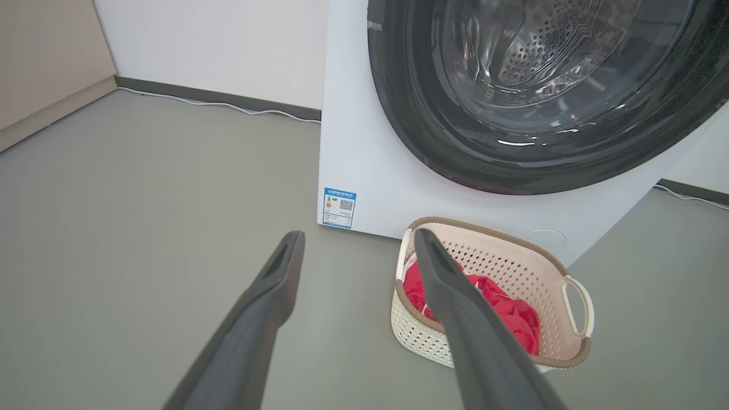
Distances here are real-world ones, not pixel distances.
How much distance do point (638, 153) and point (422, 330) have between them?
0.425m

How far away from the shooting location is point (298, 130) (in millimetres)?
953

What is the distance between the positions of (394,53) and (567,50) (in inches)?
9.79

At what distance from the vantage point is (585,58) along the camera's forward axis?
0.386m

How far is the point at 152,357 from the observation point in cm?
43.4

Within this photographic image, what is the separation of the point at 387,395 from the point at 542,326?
0.960ft

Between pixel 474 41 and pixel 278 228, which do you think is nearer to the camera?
pixel 474 41

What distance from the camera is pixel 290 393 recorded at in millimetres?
441

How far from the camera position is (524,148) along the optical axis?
1.495 ft

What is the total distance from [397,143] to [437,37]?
17.4 cm

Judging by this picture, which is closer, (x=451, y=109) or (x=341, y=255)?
(x=451, y=109)

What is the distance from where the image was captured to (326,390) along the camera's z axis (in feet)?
1.488

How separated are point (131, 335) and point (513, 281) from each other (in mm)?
699

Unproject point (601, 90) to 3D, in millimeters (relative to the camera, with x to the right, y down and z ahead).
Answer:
(356, -192, 404)

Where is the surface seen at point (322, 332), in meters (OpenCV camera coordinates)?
(-0.079, 0.212, 0.514)

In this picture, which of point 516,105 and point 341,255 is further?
point 341,255

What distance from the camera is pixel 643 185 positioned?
1.536ft

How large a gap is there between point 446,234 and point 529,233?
0.192 meters

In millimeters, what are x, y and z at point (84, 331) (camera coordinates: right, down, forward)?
(-466, 189, 434)

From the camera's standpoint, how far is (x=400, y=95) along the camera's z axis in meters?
0.431

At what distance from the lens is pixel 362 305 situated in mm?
561
